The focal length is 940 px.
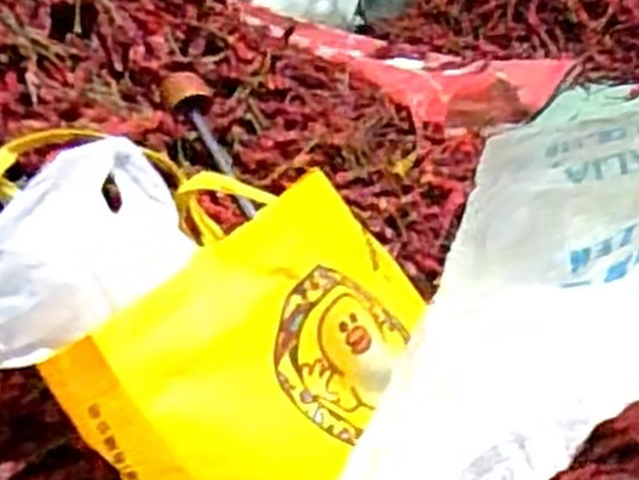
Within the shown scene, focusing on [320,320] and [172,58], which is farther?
[172,58]

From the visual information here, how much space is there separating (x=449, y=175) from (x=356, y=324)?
42.0 cm

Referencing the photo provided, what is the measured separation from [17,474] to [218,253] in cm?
16.8

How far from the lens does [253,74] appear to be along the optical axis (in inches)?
35.89

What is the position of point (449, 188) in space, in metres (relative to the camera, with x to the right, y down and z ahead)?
(0.135, -0.053, 0.970)

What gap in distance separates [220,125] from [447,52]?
814 millimetres

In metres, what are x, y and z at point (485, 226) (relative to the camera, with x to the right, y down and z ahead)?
(0.149, -0.012, 0.834)

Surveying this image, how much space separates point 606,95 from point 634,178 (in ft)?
2.105

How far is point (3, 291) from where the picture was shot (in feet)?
1.830

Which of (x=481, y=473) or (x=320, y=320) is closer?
(x=481, y=473)

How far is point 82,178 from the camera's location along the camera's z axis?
1.877 ft

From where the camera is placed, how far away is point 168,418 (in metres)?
0.532

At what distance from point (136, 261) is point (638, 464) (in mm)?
336

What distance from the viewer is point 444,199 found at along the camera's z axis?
37.26 inches

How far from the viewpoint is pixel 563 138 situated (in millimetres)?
959

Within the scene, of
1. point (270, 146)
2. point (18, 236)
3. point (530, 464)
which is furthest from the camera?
point (270, 146)

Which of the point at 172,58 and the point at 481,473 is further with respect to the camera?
the point at 172,58

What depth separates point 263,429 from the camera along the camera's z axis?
0.556 m

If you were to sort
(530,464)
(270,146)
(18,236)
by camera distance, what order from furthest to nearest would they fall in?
1. (270,146)
2. (18,236)
3. (530,464)

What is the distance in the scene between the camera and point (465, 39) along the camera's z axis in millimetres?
1580

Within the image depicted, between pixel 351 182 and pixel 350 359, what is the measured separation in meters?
0.294

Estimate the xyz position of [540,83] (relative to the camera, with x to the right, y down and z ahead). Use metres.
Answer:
(0.350, -0.249, 1.454)

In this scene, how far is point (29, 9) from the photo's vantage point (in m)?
0.864
